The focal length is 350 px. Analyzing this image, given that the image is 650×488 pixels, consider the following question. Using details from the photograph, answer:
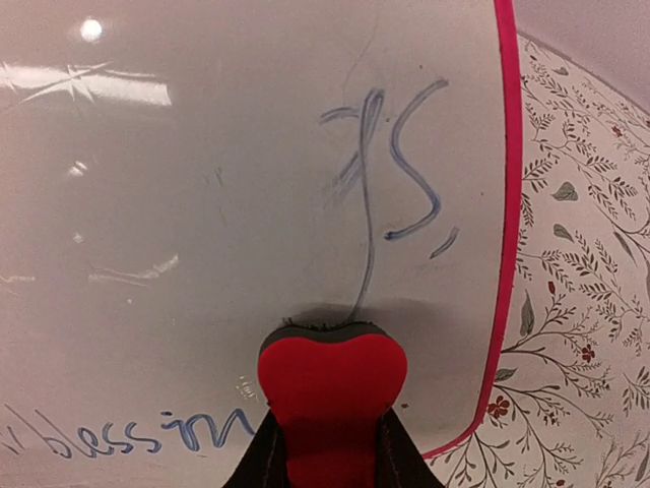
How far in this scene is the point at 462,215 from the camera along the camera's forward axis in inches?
3.74

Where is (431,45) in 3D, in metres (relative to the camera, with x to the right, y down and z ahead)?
(0.025, -0.048, 0.072)

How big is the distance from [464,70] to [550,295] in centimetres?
21.0

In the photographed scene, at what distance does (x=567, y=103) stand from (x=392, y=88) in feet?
1.071

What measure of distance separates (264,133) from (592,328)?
0.277 meters

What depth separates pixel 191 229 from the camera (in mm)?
82

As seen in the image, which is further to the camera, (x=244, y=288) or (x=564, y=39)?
(x=564, y=39)

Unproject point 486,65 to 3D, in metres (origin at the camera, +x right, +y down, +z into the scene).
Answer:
(0.042, -0.047, 0.076)

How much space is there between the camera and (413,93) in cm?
7.7

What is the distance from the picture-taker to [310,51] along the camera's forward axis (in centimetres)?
6.9

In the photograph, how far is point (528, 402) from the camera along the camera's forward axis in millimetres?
195

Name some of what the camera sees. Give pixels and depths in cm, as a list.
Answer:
- red eraser (330, 391): 8.0 cm
- whiteboard (203, 224): 8.2 cm

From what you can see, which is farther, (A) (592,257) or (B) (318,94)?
(A) (592,257)

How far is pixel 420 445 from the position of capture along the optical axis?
0.153 metres

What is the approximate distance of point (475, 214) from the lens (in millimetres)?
96

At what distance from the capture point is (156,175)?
7.4 cm

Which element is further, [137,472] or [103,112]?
[137,472]

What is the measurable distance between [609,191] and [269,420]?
1.123 ft
